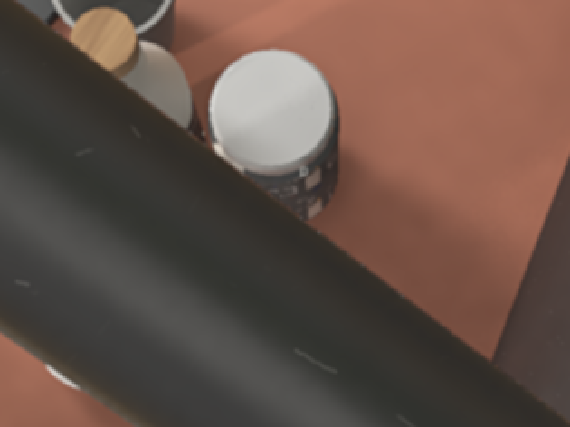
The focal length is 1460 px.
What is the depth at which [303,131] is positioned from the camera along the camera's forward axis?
29.29 inches

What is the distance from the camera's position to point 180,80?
0.753m

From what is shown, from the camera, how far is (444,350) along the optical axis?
0.855ft

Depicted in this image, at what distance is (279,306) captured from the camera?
9.60 inches
